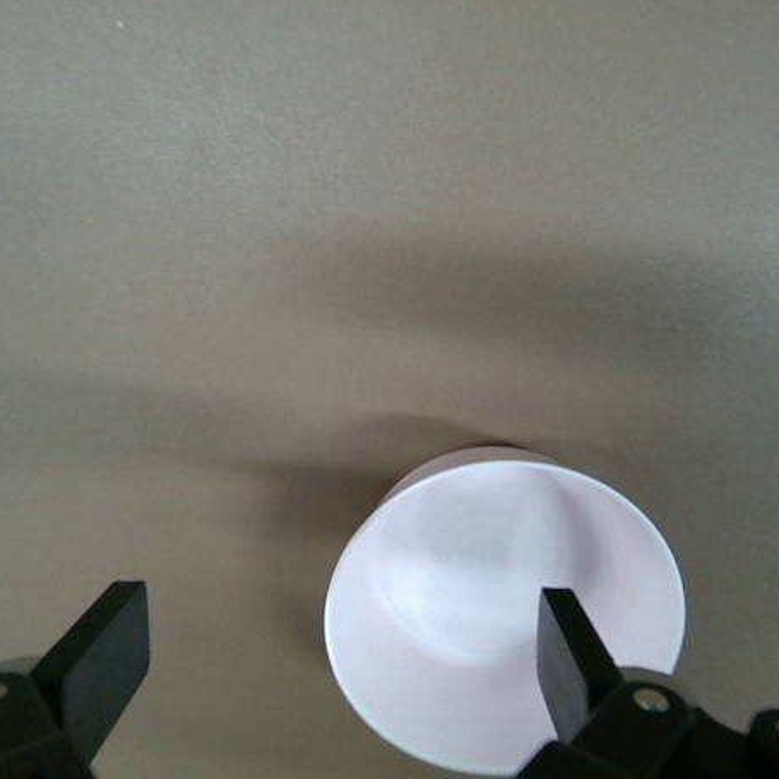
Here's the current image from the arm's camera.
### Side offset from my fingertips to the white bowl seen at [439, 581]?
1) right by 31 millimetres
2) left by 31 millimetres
1)

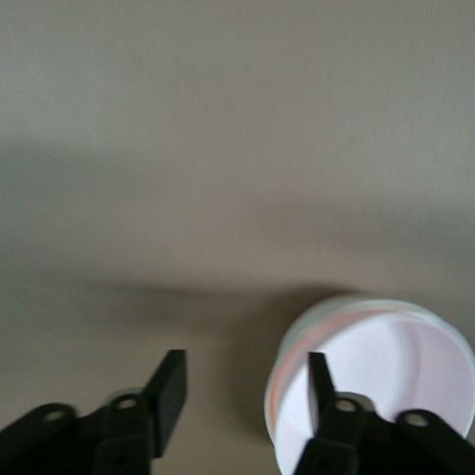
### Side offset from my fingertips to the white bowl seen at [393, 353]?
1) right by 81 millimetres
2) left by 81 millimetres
1)

